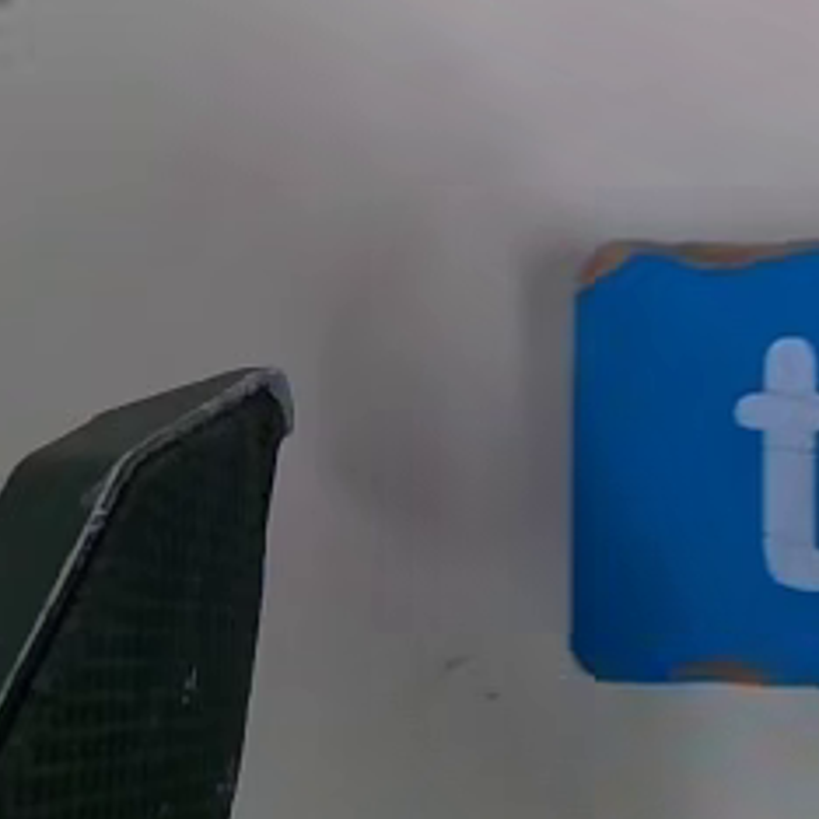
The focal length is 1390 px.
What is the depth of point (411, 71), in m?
0.12
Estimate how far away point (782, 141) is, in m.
0.11
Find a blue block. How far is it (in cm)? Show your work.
Location: (792, 414)
Endpoints: (798, 250), (798, 684)
Size in the image = 684 - 250 = 434 px
Physical size: about 3.0 cm
Depth = focal length * physical size / size in the image = 1390 * 3.0 / 434 = 9.6 cm
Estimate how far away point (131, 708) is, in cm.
7.1
